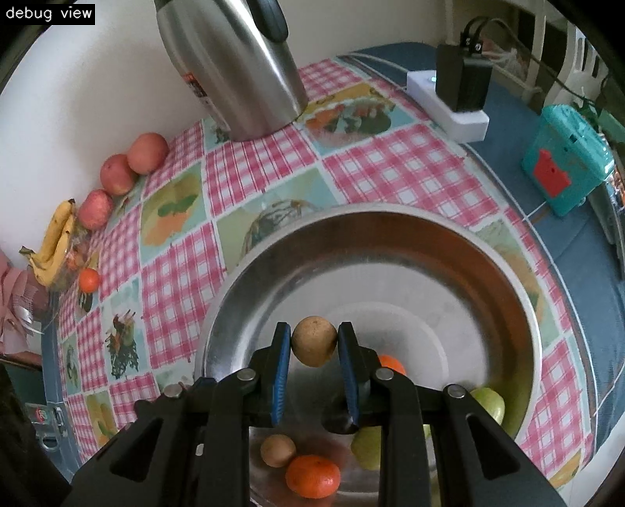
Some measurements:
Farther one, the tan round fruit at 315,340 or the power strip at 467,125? The power strip, it's more distant.
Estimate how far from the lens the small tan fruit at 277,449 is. 12.7 cm from the camera.
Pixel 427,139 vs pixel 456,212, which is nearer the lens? That would be pixel 456,212.
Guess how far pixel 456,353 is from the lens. Somewhere near 13.6 cm.
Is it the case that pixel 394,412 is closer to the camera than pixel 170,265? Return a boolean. true
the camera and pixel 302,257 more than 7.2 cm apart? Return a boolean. true
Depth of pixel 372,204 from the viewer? Depth: 15.3 cm.
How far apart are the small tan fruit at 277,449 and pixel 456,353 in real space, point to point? Roughly 13.8 cm.
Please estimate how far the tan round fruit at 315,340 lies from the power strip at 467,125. Roughly 23.4 cm in a straight line.
